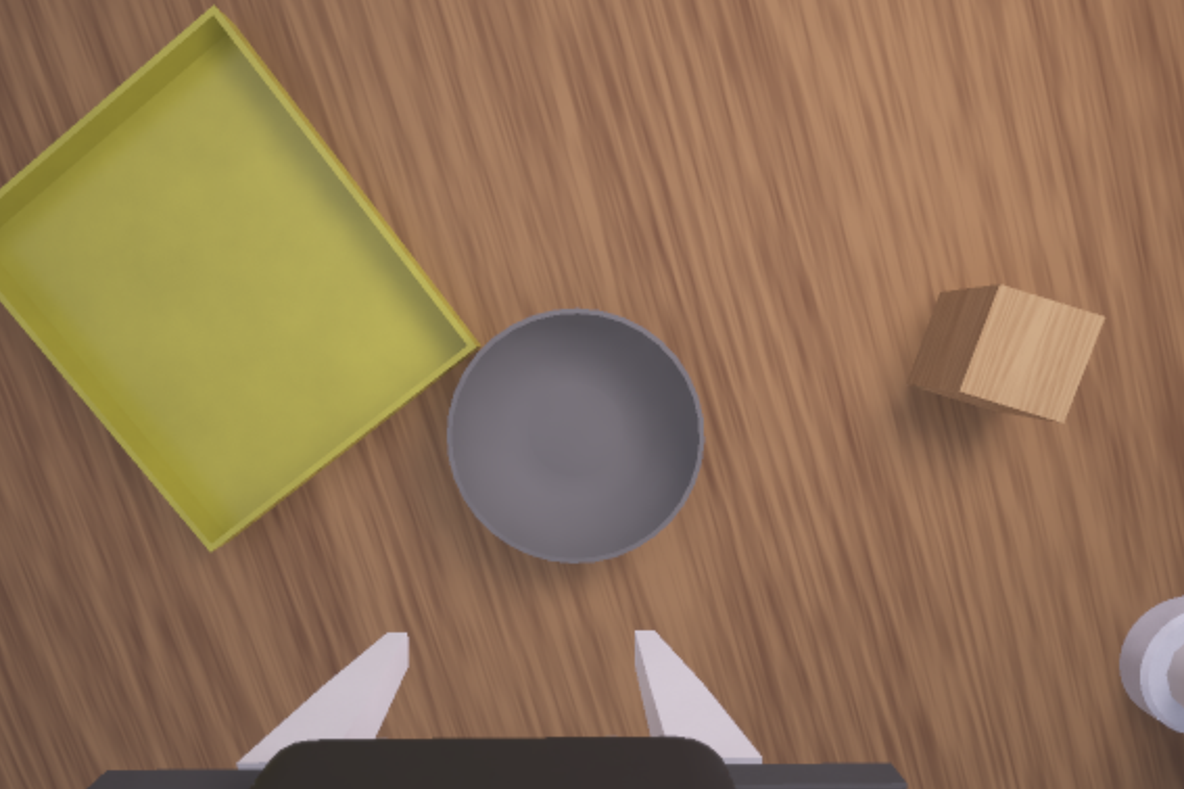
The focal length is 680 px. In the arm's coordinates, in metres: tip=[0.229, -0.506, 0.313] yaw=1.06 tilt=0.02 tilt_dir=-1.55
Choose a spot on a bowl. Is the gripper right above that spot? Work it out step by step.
Bowl: pixel (575, 435)
Where the gripper would land: (556, 451)
Gap right in the image ≈ 0.012 m
Gap up in the image ≈ 0.010 m
Image right, in the arm's axes = (cos(yaw), sin(yaw)) = (cos(1.06), sin(1.06)) = (0.489, 0.872)
Image up, in the arm's axes = (-sin(yaw), cos(yaw)) = (-0.872, 0.489)
Move = gap right × image right + gap up × image up = 0.012 × (0.489, 0.872) + 0.010 × (-0.872, 0.489) = (-0.003, 0.015) m
New position = tip + move = (0.229, -0.506) + (-0.003, 0.015) = (0.226, -0.491) m
Length of the move = √((-0.003)² + 0.015²) = 0.015 m
Lined up (within 0.02 m)? 0.015 < 0.02, so yes
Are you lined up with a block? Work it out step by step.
Block: pixel (1005, 351)
Where the gripper would land: (556, 451)
Gap right in the image ≈ 0.252 m
Gap up in the image ≈ 0.064 m
Image right, in the arm's axes = (cos(yaw), sin(yaw)) = (cos(1.06), sin(1.06)) = (0.489, 0.872)
Image up, in the arm's axes = (-sin(yaw), cos(yaw)) = (-0.872, 0.489)
Move = gap right × image right + gap up × image up = 0.252 × (0.489, 0.872) + 0.064 × (-0.872, 0.489) = (0.067, 0.251) m
New position = tip + move = (0.229, -0.506) + (0.067, 0.251) = (0.296, -0.255) m
Length of the move = √(0.067² + 0.251²) = 0.260 m
Lined up (within 0.02 m)? 0.260 ≥ 0.02, so no
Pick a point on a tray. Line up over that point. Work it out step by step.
Tray: pixel (214, 282)
Where the gripper would land: (556, 451)
Gap right in the image ≈ -0.219 m
Gap up in the image ≈ 0.110 m
Image right, in the arm's axes = (cos(yaw), sin(yaw)) = (cos(1.06), sin(1.06)) = (0.489, 0.872)
Image up, in the arm's axes = (-sin(yaw), cos(yaw)) = (-0.872, 0.489)
Move = gap right × image right + gap up × image up = -0.219 × (0.489, 0.872) + 0.110 × (-0.872, 0.489) = (-0.203, -0.137) m
New position = tip + move = (0.229, -0.506) + (-0.203, -0.137) = (0.026, -0.643) m
Length of the move = √((-0.203)² + (-0.137)²) = 0.245 m
Lined up before moving (within 0.02 m)? 0.245 ≥ 0.02, so no
